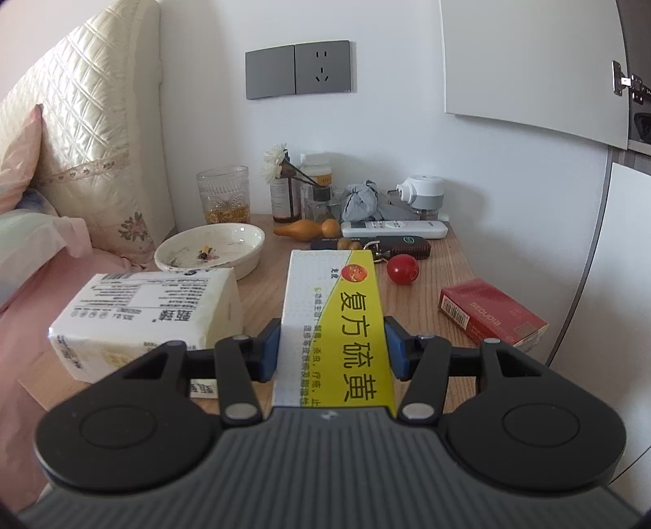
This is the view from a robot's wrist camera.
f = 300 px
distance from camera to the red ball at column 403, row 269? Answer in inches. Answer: Approximately 10.9 inches.
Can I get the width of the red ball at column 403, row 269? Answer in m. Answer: 0.031 metres
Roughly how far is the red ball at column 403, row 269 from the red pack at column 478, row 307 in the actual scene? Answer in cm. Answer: Approximately 8.5 centimetres.
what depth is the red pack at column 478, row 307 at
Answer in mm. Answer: 210 millimetres from the camera.
